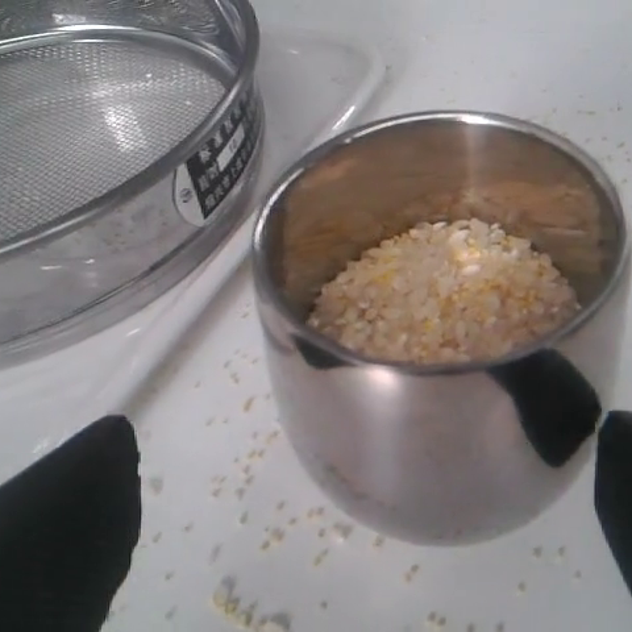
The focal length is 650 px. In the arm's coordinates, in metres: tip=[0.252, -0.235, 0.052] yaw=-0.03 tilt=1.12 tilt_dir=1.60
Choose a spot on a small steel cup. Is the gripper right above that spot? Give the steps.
Small steel cup: at (436, 453)
Going straight down, the gripper lands at: (366, 459)
Offset right in the picture ≈ 0.012 m
Offset up in the picture ≈ -0.004 m
Picture right, in the arm's axes = (cos(yaw), sin(yaw)) = (cos(-0.03), sin(-0.03)) = (1.000, -0.030)
Picture up, in the arm's axes = (-sin(yaw), cos(yaw)) = (0.030, 1.000)
Move = offset right * picture right + offset up * picture up = 0.012 * (1.000, -0.030) + (-0.004) * (0.030, 1.000) = (0.012, -0.004) m
New position = tip + move = (0.252, -0.235) + (0.012, -0.004) = (0.264, -0.239) m
Length of the move = sqrt(0.012^2 + (-0.004)^2) = 0.013 m
Lined up (within 0.02 m)? 0.013 < 0.02, so yes
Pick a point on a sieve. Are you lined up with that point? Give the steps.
Sieve: at (100, 124)
Going straight down, the gripper lands at: (366, 459)
Offset right in the picture ≈ -0.120 m
Offset up in the picture ≈ 0.188 m
Picture right, in the arm's axes = (cos(yaw), sin(yaw)) = (cos(-0.03), sin(-0.03)) = (1.000, -0.030)
Picture up, in the arm's axes = (-sin(yaw), cos(yaw)) = (0.030, 1.000)
Move = offset right * picture right + offset up * picture up = -0.120 * (1.000, -0.030) + 0.188 * (0.030, 1.000) = (-0.114, 0.192) m
New position = tip + move = (0.252, -0.235) + (-0.114, 0.192) = (0.138, -0.043) m
Length of the move = sqrt((-0.114)^2 + 0.192^2) = 0.223 m
Lined up (within 0.02 m)? 0.223 >= 0.02, so no
